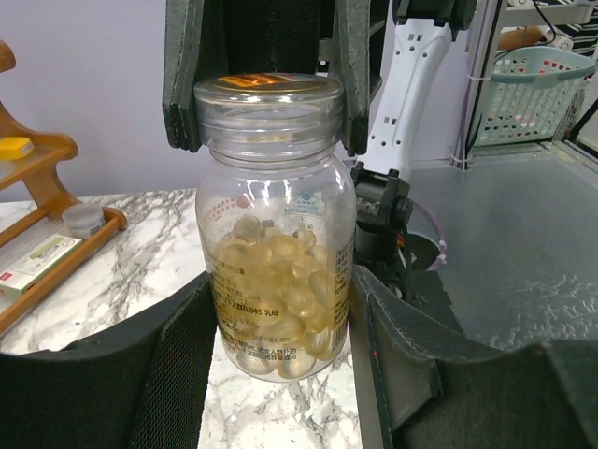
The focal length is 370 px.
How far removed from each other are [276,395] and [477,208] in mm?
486

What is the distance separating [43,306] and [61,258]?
72 millimetres

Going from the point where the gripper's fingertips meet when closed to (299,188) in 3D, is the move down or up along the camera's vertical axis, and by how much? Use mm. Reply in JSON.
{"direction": "up", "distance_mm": 29}

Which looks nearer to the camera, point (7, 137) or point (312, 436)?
point (312, 436)

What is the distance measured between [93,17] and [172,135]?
683mm

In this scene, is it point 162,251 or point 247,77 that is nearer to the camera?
point 247,77

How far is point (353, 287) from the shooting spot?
0.426ft

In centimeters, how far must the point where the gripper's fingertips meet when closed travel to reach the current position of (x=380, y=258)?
40.1

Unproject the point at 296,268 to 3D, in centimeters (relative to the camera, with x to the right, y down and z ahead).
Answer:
(-0.2, 1.1, 10.1)

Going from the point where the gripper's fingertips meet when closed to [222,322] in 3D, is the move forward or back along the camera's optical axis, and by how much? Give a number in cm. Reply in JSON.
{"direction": "back", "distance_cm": 2.7}

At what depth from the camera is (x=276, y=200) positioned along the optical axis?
0.092 meters

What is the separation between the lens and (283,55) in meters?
0.156

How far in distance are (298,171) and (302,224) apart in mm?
14

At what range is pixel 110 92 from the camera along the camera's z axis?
0.676 m

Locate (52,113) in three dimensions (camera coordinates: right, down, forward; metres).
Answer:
(-0.476, -0.220, 0.691)

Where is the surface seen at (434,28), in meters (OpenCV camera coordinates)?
(0.154, -0.235, 0.425)

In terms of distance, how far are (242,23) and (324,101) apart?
0.089 m

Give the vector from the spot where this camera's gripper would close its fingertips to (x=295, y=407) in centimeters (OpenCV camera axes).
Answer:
(0.0, 16.9, 23.6)

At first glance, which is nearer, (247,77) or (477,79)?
(247,77)

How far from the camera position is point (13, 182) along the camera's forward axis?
0.493 meters

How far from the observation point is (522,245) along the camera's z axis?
0.573m

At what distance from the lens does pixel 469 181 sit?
733mm

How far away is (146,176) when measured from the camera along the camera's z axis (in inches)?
30.72

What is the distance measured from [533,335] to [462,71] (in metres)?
0.507

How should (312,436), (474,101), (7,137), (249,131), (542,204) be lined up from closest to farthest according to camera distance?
(249,131) → (312,436) → (7,137) → (542,204) → (474,101)

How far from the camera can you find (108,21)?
60.9 cm

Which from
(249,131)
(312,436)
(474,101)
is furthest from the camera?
(474,101)
